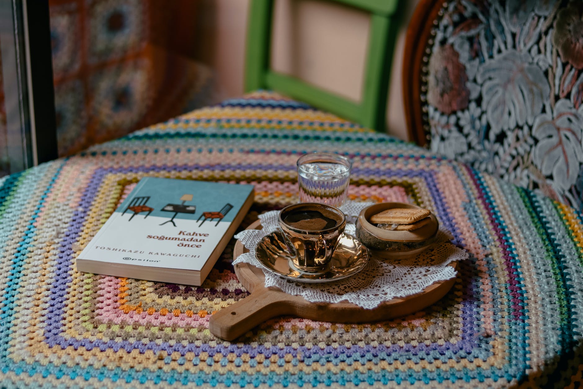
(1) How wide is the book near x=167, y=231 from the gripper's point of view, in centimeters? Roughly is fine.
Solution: About 12 cm across.
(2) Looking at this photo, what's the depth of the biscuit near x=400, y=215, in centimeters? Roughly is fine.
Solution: Roughly 86 cm.
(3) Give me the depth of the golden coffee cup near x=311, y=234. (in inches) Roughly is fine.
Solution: Close to 31 in.
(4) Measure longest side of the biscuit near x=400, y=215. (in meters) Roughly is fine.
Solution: I'd guess 0.06 m.
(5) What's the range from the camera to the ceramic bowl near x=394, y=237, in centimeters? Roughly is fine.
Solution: Approximately 84 cm.
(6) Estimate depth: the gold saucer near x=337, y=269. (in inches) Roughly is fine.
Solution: Close to 32 in.
